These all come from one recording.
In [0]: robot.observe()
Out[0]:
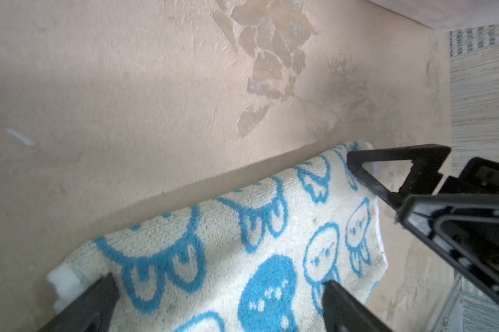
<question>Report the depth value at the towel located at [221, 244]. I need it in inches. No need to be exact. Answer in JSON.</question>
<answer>{"value_in": 5}</answer>
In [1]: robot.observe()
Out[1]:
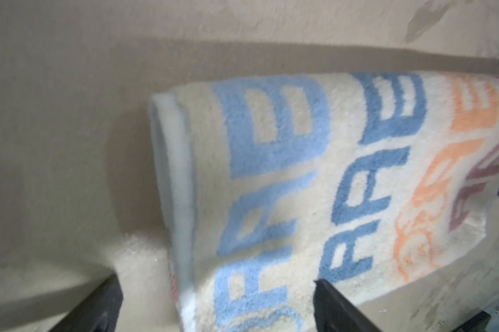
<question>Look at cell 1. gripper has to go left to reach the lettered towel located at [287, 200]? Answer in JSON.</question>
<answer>{"value": false}</answer>
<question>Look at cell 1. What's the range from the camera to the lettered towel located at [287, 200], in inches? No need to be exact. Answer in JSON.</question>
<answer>{"value_in": 4}</answer>
